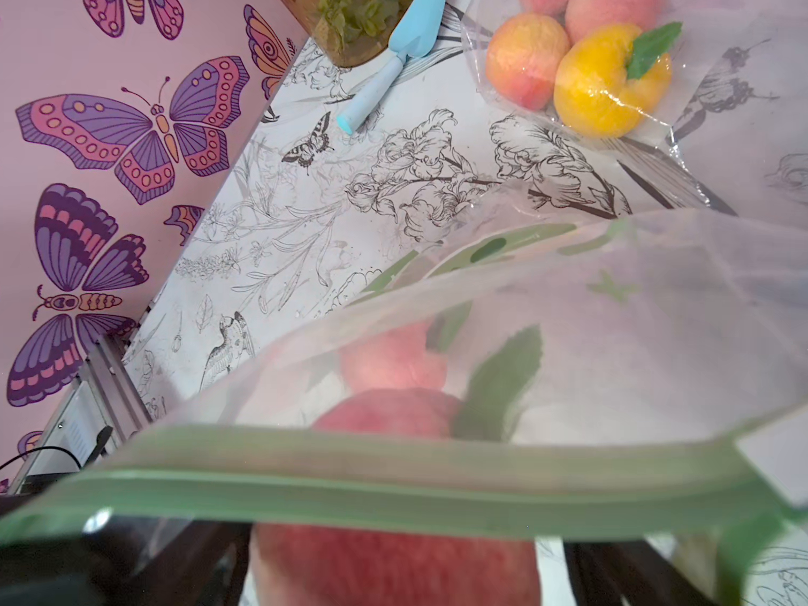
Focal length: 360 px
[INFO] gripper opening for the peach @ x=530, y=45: 6.1cm
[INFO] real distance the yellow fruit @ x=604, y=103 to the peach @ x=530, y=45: 7.6cm
